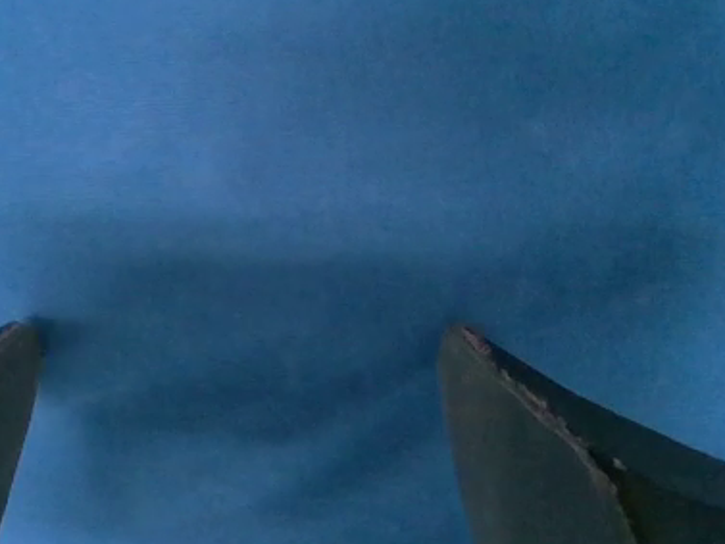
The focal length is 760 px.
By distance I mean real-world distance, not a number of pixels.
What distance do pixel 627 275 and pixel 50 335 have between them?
0.373ft

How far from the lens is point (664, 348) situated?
148 millimetres

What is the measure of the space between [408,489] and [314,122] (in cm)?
8.0

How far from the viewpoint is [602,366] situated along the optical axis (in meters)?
0.149

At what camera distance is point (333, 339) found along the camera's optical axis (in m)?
0.149

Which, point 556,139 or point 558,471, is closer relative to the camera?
point 558,471

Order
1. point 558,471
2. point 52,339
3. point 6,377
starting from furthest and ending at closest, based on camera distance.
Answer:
point 52,339 > point 6,377 > point 558,471

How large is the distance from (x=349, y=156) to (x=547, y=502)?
0.227 ft

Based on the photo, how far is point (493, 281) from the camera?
14.5 centimetres

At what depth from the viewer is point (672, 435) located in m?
0.153

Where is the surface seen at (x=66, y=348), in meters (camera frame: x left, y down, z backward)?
(0.062, 0.016, -0.151)

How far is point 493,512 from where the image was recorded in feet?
0.396

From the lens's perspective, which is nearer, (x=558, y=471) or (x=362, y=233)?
(x=558, y=471)

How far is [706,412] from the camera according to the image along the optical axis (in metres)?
0.152

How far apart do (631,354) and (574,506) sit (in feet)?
0.212

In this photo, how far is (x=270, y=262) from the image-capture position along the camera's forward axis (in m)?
0.145

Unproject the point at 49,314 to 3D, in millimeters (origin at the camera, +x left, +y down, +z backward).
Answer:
(65, 9, -148)

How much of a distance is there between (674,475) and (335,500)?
3.71 inches

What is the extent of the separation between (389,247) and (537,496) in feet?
0.190

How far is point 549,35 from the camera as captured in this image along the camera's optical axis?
5.08 inches

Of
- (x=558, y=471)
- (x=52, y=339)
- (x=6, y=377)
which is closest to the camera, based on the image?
(x=558, y=471)

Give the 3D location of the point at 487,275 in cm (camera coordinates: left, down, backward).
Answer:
(-2.3, 0.1, -14.4)
